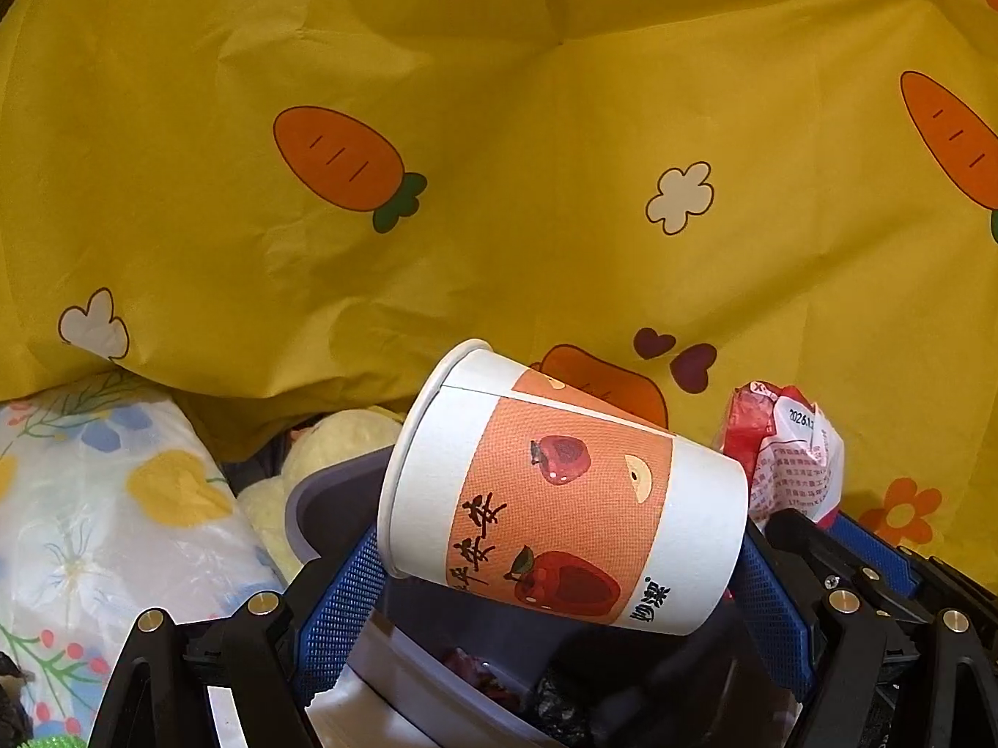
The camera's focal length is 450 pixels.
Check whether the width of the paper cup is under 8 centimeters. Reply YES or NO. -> YES
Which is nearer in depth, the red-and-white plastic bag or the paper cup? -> It's the paper cup.
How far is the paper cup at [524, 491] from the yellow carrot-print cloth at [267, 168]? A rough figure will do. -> Roughly 37 centimeters.
